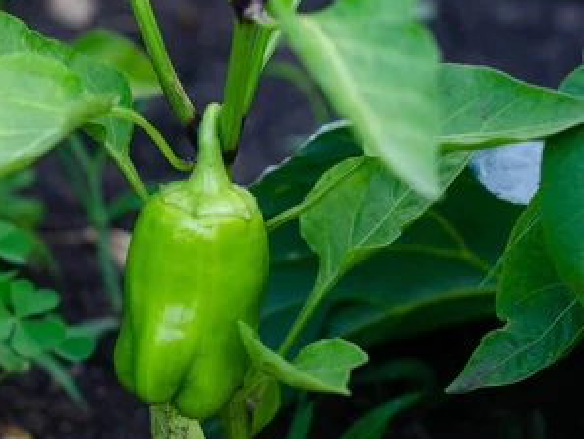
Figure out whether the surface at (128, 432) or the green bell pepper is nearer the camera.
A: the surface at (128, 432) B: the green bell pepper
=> B: the green bell pepper
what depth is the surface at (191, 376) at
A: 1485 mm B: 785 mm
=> B: 785 mm
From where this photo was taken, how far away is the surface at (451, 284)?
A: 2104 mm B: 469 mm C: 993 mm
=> C: 993 mm
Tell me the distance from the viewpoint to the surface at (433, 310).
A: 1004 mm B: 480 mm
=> A: 1004 mm
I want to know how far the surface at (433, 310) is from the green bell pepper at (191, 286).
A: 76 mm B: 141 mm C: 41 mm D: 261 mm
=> D: 261 mm
